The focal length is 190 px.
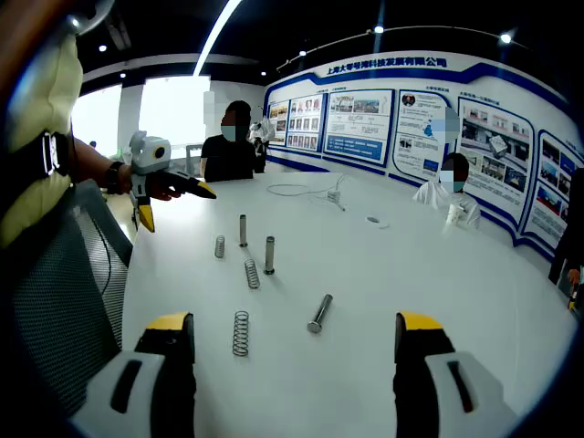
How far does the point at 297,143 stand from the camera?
3487 mm

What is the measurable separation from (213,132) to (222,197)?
441.3cm

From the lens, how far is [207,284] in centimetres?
23.9

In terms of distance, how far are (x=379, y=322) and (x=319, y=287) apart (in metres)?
0.10

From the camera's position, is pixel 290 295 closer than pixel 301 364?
No

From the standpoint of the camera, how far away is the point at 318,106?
283.0 cm

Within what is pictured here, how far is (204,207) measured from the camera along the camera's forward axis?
0.49m

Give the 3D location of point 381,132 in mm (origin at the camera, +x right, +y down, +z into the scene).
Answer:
(1086, -1161, 2041)

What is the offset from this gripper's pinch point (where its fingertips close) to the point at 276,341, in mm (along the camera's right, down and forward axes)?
(-23, 61, 50)

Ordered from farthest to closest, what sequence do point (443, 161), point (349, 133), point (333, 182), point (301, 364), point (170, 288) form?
point (349, 133), point (443, 161), point (333, 182), point (170, 288), point (301, 364)

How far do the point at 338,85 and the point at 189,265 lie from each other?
3171mm

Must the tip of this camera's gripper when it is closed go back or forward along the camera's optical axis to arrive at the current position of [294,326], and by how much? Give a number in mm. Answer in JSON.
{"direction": "forward", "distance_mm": 72}

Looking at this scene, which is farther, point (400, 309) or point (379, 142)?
point (379, 142)

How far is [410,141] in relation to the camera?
176.5 cm

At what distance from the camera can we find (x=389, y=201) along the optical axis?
2.558ft

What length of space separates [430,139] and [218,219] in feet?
7.16

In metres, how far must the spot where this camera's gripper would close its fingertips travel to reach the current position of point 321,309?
0.10

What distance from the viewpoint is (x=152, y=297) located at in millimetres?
191

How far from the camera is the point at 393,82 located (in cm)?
165.1

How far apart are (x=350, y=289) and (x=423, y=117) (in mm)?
2237

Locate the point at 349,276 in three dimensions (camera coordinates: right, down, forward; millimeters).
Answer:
(87, 81, 291)

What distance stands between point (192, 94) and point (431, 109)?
458.5 centimetres

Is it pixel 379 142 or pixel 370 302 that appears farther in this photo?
pixel 379 142

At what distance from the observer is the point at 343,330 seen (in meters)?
0.20

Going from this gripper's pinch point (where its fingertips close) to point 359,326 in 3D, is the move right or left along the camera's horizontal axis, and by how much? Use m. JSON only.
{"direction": "right", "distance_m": 0.073}

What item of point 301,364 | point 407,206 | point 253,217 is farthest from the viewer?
point 407,206

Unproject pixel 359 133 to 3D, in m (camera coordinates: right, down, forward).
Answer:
(0.884, -1.253, 2.318)
